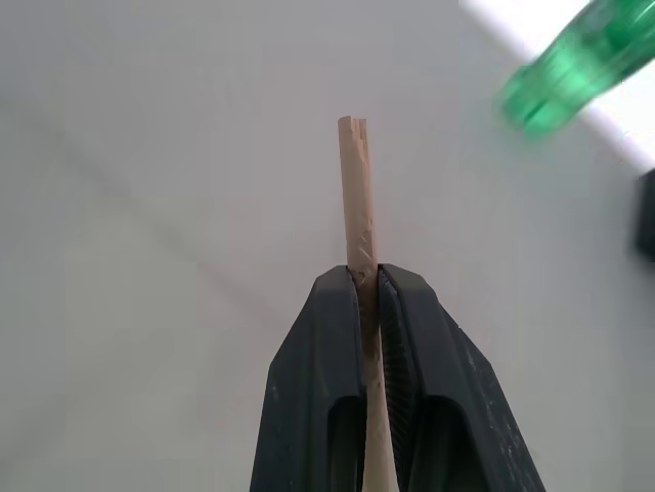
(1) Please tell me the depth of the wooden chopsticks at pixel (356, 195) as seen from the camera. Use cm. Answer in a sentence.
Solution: The estimated depth of the wooden chopsticks at pixel (356, 195) from the camera is 9.8 centimeters.
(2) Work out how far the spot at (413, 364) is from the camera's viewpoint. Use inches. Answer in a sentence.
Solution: The spot at (413, 364) has a depth from the camera of 2.5 inches.
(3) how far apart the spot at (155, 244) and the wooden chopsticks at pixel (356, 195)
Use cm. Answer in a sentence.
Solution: A string stretched from the spot at (155, 244) to the wooden chopsticks at pixel (356, 195) would measure 11.9 centimeters.
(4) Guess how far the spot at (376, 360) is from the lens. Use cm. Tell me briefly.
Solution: The spot at (376, 360) sits 9.2 centimeters from the camera.
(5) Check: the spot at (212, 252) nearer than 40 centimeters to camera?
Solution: Yes
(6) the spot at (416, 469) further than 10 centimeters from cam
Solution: No
